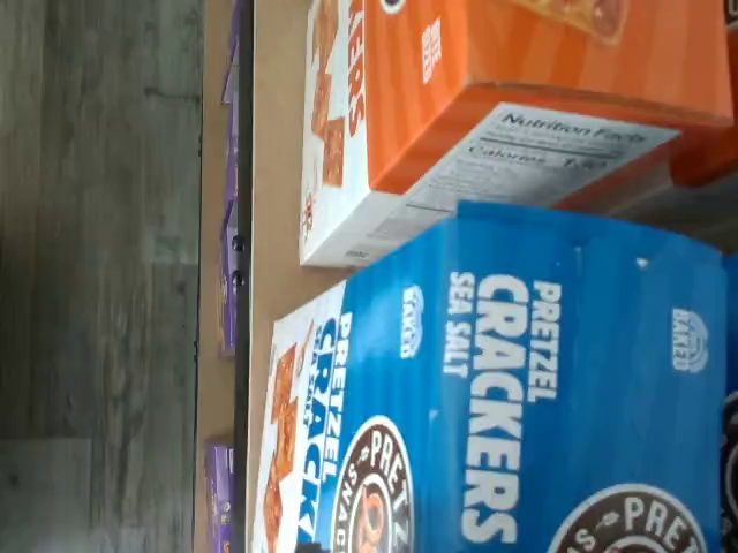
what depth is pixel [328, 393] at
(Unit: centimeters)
about 21.1 cm

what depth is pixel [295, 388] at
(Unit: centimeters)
about 25.7 cm

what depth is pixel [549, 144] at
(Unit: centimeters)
about 18.1 cm

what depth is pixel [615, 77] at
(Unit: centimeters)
about 15.9 cm

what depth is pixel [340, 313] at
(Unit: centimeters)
about 21.2 cm

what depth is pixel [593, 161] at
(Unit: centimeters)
about 19.2 cm

